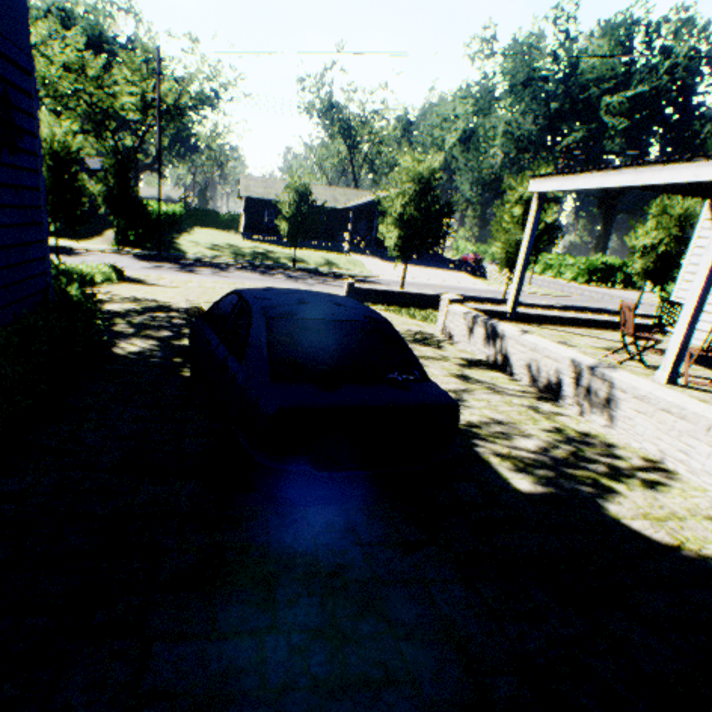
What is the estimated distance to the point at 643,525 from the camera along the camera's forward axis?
15.7ft

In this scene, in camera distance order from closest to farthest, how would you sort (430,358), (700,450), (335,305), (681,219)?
1. (335,305)
2. (700,450)
3. (430,358)
4. (681,219)

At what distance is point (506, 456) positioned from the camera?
5.92 meters

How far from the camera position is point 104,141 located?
122 ft

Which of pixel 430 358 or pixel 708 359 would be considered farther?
pixel 708 359

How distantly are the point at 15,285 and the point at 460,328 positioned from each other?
359 inches

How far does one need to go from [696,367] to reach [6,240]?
12.2 meters

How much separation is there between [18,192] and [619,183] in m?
9.96

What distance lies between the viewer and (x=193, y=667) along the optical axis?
8.01 ft

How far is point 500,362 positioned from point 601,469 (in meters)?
4.44

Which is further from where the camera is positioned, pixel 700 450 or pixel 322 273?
pixel 322 273

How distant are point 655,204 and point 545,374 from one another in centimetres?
2568

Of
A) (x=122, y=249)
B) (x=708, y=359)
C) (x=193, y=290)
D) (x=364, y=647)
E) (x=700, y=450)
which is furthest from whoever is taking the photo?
(x=122, y=249)

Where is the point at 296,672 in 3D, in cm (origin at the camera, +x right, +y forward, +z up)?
(-34, 253, -178)

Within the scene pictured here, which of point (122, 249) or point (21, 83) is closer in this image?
point (21, 83)

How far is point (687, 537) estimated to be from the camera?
468cm

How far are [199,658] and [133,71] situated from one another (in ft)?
129

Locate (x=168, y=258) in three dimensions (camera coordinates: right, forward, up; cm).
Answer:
(-1276, 3241, 648)

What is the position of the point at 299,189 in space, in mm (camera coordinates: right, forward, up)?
(-3923, 33344, 10977)

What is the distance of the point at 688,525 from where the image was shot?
491cm

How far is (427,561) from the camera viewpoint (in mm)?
3692

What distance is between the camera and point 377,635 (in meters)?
2.89

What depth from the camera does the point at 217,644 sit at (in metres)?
2.61
